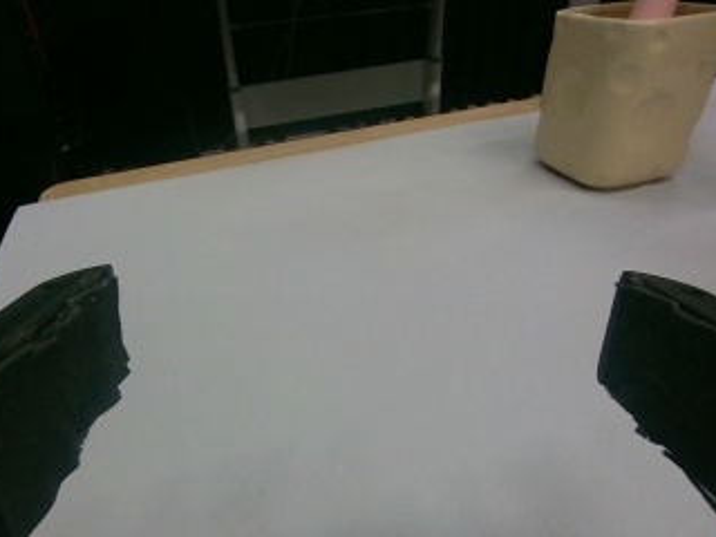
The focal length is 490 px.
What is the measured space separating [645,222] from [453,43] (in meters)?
1.832

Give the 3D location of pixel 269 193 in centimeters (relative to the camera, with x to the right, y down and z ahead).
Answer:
(-7.1, -5.9, 38.1)

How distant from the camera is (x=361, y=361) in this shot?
0.737ft

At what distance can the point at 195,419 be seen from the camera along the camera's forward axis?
0.198 meters

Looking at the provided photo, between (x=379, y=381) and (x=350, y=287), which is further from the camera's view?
(x=350, y=287)

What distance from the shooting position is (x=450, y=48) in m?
1.941

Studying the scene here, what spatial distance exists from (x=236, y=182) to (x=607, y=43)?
279mm

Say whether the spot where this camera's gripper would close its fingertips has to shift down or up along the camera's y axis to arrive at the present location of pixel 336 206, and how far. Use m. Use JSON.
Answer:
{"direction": "up", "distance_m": 0.053}

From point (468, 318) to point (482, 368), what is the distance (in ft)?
0.111

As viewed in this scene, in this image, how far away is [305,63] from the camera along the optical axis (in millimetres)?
1786

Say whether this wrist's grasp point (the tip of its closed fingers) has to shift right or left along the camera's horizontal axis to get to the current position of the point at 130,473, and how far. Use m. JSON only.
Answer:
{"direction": "left", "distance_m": 0.086}

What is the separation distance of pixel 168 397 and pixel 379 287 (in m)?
0.124

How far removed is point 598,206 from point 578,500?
0.229m

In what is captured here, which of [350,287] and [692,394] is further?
[350,287]

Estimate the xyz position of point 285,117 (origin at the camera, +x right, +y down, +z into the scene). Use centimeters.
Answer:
(-27.5, -56.6, 180.4)

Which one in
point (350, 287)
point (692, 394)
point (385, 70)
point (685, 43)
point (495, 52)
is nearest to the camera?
point (692, 394)

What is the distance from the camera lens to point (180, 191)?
389 mm

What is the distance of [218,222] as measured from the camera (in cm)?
34.3

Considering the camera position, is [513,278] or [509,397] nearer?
[509,397]

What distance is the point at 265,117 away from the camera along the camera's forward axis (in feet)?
5.814

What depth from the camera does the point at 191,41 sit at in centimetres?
152.6

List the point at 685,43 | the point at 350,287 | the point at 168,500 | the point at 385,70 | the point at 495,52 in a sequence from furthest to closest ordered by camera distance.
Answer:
1. the point at 495,52
2. the point at 385,70
3. the point at 685,43
4. the point at 350,287
5. the point at 168,500

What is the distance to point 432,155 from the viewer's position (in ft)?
1.423

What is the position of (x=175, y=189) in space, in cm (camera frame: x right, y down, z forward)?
(-15.3, -6.7, 39.6)

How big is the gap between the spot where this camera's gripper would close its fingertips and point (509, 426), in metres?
0.114

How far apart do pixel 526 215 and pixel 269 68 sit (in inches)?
64.15

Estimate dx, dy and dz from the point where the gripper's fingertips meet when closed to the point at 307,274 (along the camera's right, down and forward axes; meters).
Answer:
(-0.030, -0.004, 0.172)
